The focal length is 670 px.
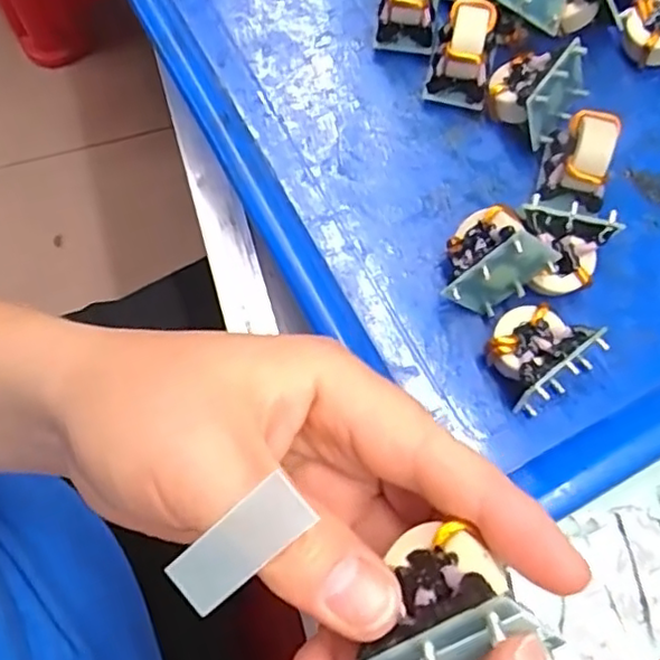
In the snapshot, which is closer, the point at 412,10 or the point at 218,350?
the point at 218,350

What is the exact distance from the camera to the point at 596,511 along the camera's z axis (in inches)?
9.59

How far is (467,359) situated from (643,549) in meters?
0.092

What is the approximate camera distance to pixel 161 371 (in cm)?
16.2

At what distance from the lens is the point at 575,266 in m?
0.255

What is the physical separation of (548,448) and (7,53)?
4.239 feet

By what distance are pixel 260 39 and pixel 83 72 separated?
100.7cm

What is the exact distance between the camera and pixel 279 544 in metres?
0.139

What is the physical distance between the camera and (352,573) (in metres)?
0.140

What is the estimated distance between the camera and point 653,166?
0.933ft

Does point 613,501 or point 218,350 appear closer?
point 218,350

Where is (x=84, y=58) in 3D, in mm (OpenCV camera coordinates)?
(-424, -468, 1149)

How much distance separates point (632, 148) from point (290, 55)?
0.513 ft

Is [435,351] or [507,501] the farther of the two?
[435,351]

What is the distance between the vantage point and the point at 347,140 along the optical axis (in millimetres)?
291

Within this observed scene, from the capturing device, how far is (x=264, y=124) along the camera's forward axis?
0.959 feet

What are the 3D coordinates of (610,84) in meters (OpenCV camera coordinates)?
(0.124, -0.109, 0.295)

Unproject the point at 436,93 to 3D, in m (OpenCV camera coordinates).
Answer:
(0.046, -0.103, 0.289)

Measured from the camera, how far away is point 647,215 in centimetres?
28.0

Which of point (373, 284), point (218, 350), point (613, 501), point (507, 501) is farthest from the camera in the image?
point (373, 284)

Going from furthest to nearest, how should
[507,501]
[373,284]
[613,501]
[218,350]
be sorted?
1. [373,284]
2. [613,501]
3. [218,350]
4. [507,501]

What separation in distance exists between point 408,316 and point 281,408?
0.118m

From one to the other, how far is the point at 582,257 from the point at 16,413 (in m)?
0.204
